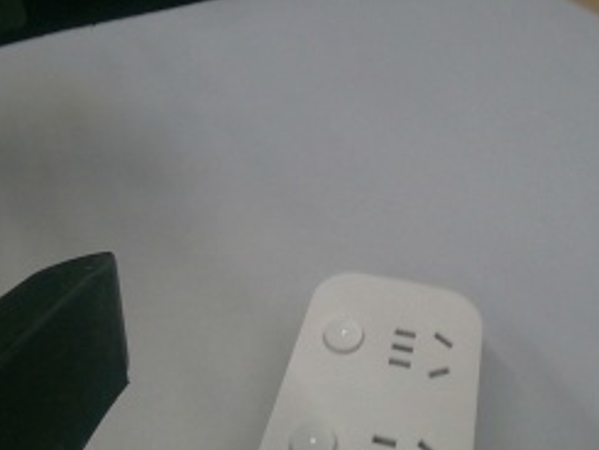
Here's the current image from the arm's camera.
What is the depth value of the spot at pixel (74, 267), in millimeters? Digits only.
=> 82
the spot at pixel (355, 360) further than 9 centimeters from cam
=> Yes
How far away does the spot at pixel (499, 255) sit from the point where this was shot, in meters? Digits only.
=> 0.266
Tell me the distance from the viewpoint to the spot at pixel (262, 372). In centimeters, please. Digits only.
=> 22.6
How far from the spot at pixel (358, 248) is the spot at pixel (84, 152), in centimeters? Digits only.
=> 18.4
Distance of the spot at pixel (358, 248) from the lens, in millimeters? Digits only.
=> 273
